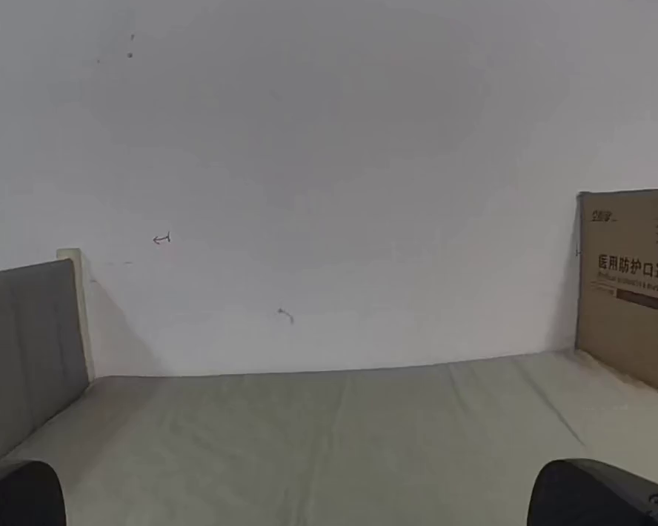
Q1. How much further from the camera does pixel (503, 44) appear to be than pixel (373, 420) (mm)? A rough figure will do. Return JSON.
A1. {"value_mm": 259}

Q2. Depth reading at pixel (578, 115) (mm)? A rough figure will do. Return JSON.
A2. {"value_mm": 1142}

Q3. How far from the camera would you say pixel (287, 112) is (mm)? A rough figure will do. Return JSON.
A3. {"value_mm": 1083}

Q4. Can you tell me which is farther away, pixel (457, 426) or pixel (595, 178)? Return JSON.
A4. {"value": "pixel (595, 178)"}

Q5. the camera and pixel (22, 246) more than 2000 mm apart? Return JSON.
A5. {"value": false}

